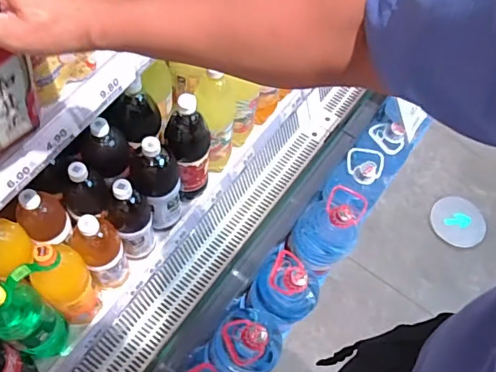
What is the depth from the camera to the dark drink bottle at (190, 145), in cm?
91.7
